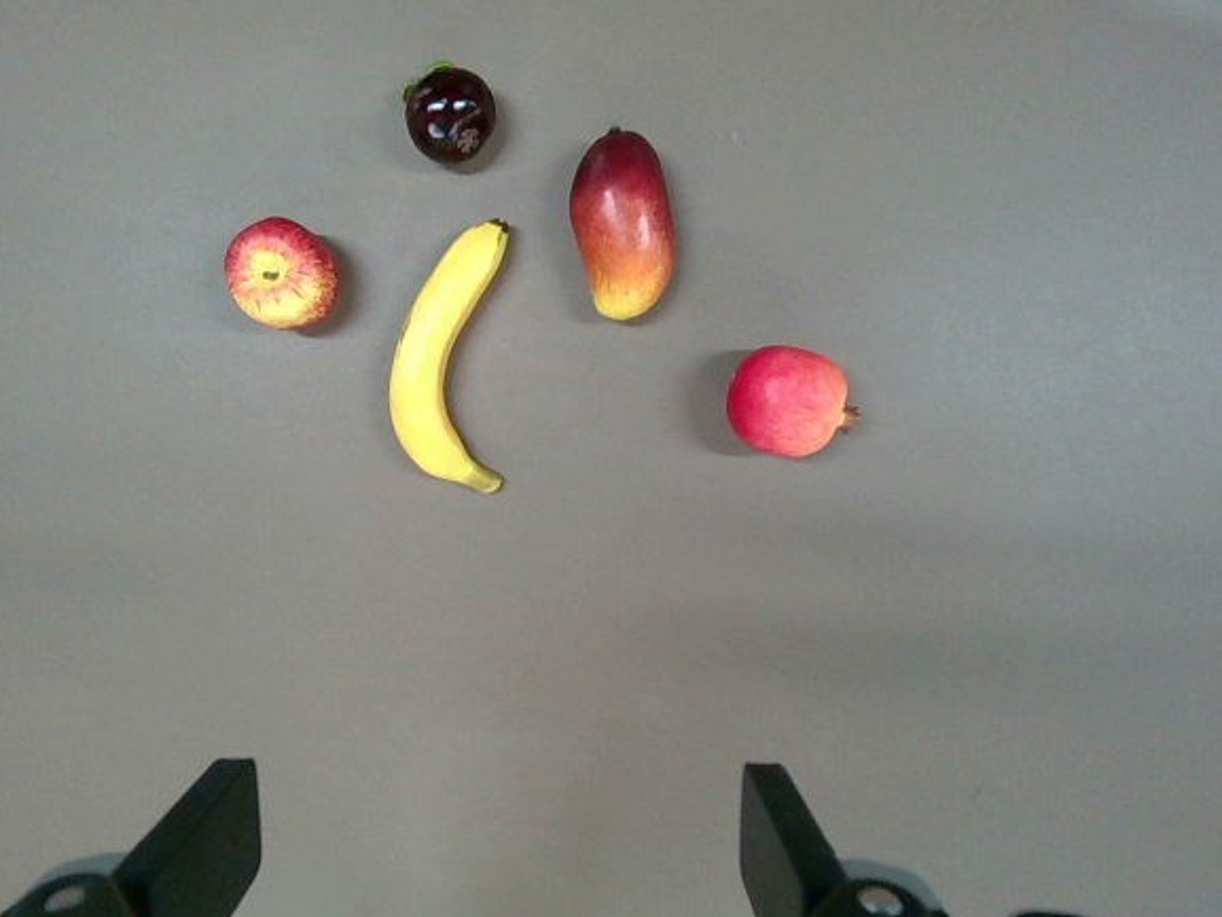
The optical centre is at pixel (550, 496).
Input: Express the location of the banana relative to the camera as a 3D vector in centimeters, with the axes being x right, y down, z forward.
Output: [-7.4, -13.0, 56.8]
